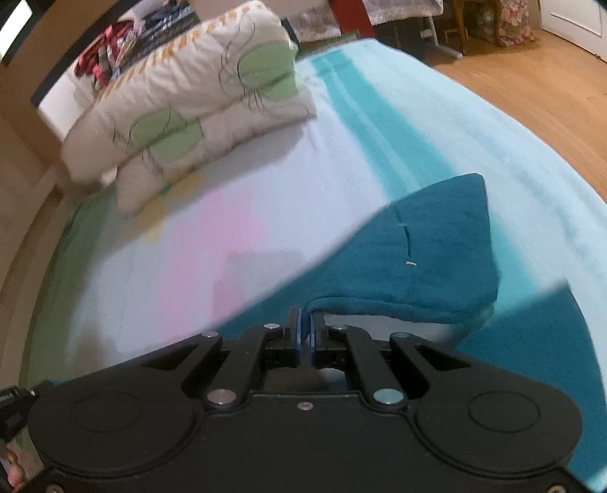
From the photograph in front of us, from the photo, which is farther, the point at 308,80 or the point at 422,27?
the point at 422,27

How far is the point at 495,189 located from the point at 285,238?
29.9cm

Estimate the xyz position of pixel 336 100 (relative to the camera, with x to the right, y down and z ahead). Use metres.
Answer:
(0.066, -0.330, 0.558)

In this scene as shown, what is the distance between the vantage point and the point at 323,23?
33.78 inches

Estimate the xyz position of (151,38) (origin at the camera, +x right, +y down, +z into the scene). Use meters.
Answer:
(-0.746, -1.019, 0.915)

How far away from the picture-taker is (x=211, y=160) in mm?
607

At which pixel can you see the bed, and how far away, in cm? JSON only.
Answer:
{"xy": [266, 212], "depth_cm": 43.9}

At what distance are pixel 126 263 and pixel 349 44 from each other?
92.4cm

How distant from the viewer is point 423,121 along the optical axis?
0.421 m

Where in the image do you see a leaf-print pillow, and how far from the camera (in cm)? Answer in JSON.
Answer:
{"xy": [197, 102], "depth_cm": 47.8}

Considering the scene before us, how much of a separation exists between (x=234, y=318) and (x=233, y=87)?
1.397ft

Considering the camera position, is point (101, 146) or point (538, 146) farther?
point (101, 146)

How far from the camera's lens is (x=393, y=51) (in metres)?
0.630

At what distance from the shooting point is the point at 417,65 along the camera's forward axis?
21.37 inches

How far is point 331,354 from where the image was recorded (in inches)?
3.65

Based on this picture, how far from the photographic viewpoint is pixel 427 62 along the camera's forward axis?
1130 millimetres

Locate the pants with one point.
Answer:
[417,258]

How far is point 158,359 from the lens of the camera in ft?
0.231

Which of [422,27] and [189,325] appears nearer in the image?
[189,325]

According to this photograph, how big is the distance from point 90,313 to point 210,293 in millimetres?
381
